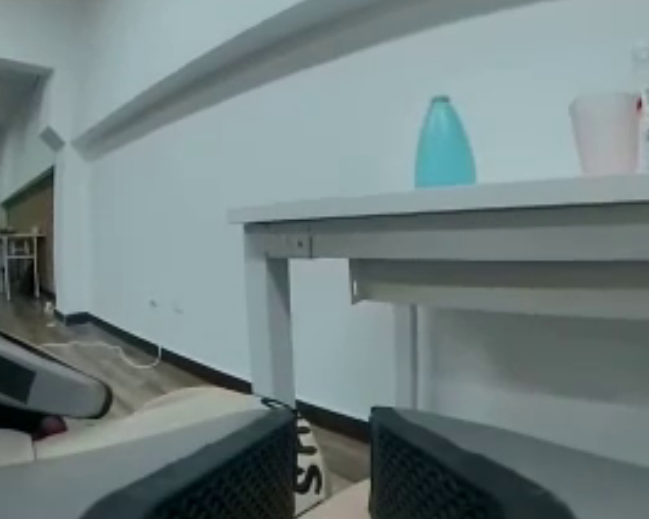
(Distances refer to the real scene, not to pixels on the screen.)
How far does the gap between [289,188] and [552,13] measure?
1.01 metres

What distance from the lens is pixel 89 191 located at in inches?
107.51

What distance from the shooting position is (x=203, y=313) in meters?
1.73

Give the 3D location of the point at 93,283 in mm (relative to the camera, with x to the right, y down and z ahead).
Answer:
(-1839, 213, 2698)

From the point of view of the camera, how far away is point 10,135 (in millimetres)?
3890

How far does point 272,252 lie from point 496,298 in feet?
1.00

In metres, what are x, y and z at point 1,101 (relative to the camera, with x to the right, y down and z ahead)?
(-3.995, -1.880, 3.464)

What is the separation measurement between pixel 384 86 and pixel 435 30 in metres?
0.23

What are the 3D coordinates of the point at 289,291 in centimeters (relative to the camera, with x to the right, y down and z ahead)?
(-5.4, 4.9, 56.3)

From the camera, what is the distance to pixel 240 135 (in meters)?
1.50

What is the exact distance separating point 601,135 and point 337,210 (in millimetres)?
302

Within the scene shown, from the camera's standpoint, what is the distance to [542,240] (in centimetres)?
31.3

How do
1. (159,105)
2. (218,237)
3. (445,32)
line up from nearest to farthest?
(445,32)
(218,237)
(159,105)

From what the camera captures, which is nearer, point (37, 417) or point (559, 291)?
point (37, 417)

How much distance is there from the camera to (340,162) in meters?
1.20

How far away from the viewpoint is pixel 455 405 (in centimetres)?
97.7

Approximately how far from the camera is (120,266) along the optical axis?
233.0 cm

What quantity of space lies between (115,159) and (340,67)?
1913 millimetres

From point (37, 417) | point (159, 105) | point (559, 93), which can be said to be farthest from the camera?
point (159, 105)

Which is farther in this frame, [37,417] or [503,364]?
[503,364]

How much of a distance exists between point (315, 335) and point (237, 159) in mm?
804

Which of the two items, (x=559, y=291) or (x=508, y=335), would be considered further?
(x=508, y=335)

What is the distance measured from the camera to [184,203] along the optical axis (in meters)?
1.79
